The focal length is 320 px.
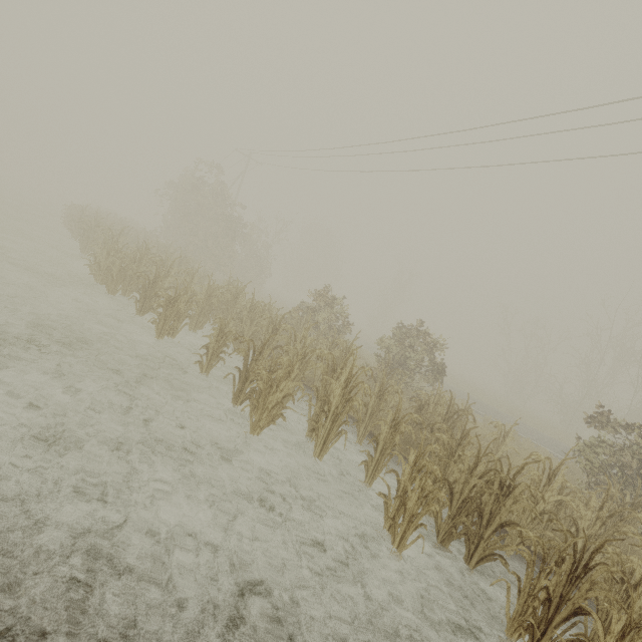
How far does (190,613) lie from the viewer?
2432 mm

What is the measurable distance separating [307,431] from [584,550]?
3.98 metres

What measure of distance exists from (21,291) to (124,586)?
7722mm

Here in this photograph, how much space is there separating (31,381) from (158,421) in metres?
1.70

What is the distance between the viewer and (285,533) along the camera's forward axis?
361cm

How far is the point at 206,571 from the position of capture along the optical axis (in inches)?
110

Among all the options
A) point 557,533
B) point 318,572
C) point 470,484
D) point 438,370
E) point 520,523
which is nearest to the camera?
point 318,572

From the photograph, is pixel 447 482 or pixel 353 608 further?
pixel 447 482

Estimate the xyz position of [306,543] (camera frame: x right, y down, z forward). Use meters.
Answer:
(-0.16, 2.49, 3.60)

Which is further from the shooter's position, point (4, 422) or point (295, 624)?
point (4, 422)

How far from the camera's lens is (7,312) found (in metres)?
5.98

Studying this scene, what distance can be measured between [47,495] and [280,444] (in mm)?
3209

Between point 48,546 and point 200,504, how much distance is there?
51.9 inches

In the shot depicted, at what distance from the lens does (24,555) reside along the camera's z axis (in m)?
2.33

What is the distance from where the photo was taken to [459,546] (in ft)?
15.6

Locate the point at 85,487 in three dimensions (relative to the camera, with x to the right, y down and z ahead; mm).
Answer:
(-2270, 1602, 3098)

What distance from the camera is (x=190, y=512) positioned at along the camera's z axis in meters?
3.33

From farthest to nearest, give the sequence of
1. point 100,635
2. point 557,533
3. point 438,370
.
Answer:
point 438,370 > point 557,533 > point 100,635

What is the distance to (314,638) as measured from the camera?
2.64m

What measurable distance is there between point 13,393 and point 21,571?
8.32ft

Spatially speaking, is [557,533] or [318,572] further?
[557,533]

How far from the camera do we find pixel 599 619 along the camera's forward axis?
9.66 ft

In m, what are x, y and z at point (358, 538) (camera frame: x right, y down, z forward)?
(0.47, 2.74, 4.04)
